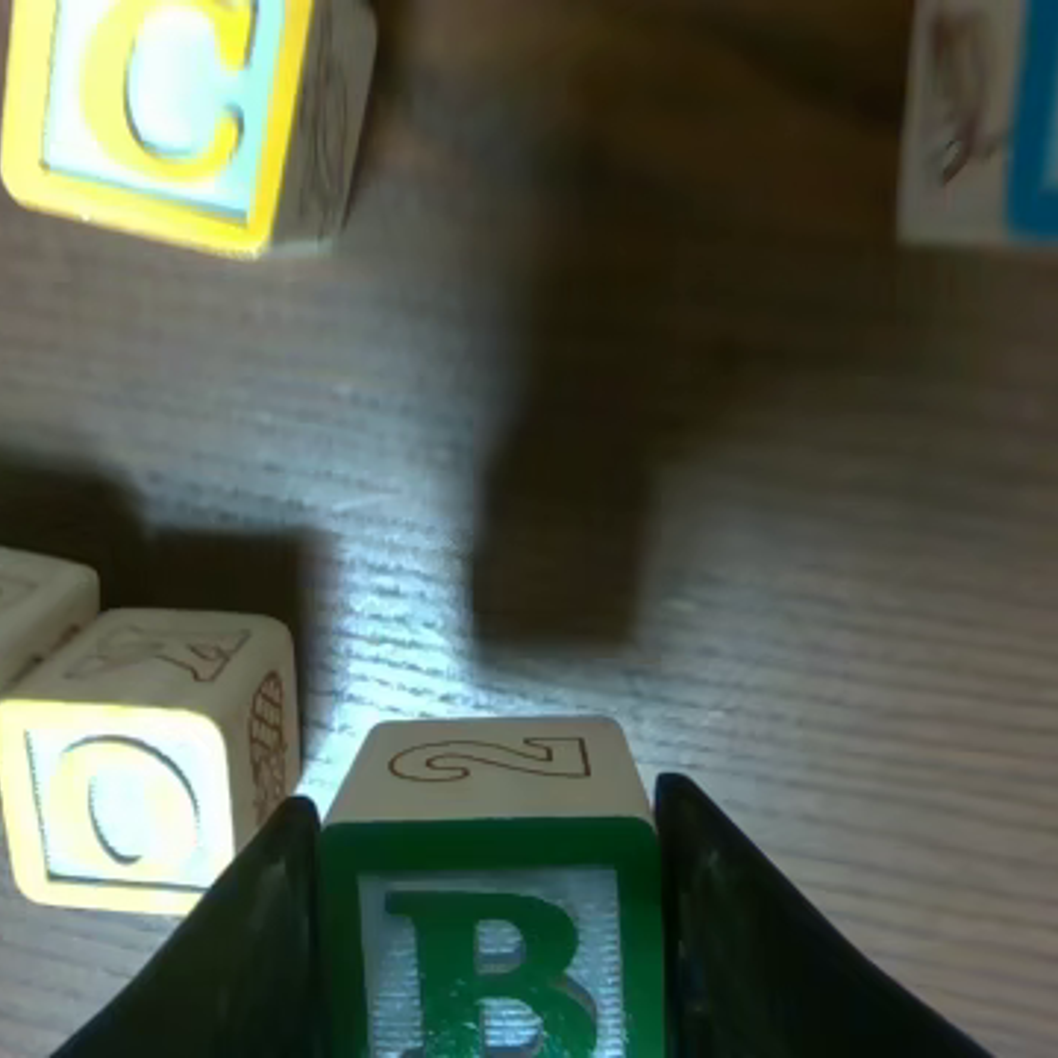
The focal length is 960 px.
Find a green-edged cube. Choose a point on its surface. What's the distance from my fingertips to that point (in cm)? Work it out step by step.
Where the fingertips would meet: at (461, 874), depth ≈ 9.5 cm
Green-edged cube: at (489, 865), depth ≈ 8.3 cm
Ahead = object depth - fingertip depth = 8.3 - 9.5 = -1.2 cm
Right of the fingertips ≈ 0.2 cm
Down from the fingertips ≈ -0.5 cm
Straight-line distance = sqrt(ahead^2 + right^2 + down^2) = sqrt((-1.2)^2 + 0.2^2 + (-0.5)^2) = 1.3 cm
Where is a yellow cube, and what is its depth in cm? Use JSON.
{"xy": [189, 101], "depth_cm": 9.4}
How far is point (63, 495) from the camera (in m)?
0.140
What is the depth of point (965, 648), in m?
0.131
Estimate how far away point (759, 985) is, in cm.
6.2
